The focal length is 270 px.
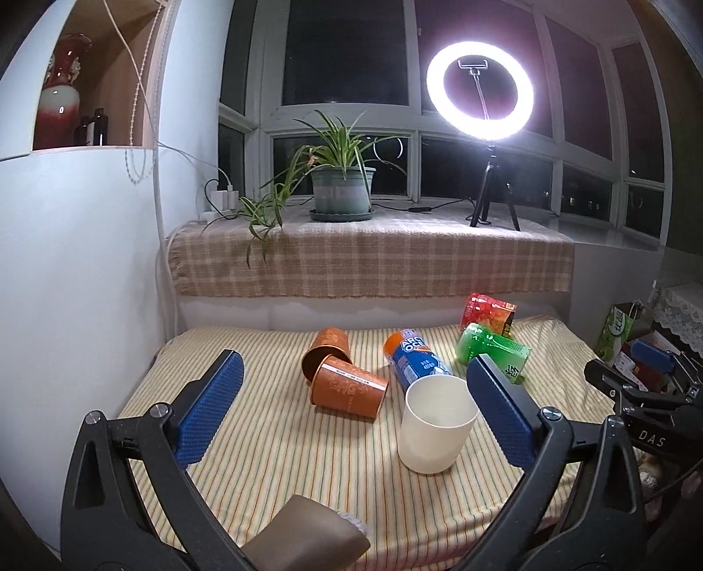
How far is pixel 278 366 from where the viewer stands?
1.365ft

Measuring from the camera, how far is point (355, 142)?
1.734 feet

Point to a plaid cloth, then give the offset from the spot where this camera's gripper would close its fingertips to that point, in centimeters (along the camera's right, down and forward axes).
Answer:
(374, 259), offset (4.0, -7.0, 37.0)

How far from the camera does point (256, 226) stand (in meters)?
0.479

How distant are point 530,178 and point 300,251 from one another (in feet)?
4.508

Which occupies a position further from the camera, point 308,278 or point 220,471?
point 308,278

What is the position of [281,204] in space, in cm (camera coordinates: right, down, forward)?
(-12.0, -12.6, 43.9)

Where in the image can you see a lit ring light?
[480,91]

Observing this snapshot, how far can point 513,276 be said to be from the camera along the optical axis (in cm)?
51.7

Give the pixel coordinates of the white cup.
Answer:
(436,424)

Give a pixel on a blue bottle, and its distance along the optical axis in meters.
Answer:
(413, 358), 0.346 meters

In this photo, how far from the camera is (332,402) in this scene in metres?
0.306

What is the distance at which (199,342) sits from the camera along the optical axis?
0.466 m

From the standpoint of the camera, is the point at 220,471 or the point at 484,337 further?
the point at 484,337

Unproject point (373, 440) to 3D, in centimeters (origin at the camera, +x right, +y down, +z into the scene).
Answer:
(2.5, 19.3, 28.3)

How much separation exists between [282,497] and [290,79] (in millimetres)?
1408

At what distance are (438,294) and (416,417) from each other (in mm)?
341

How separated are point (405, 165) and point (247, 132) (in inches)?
28.86

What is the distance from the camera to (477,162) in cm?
115.9

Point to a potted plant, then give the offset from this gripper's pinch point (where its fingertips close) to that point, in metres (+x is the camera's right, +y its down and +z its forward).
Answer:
(343,188), offset (-0.019, -0.224, 0.417)

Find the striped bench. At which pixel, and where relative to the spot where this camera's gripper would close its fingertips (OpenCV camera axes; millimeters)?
(263, 460), offset (-101, 173, 115)

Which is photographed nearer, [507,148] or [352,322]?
[352,322]

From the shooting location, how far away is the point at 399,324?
549 mm
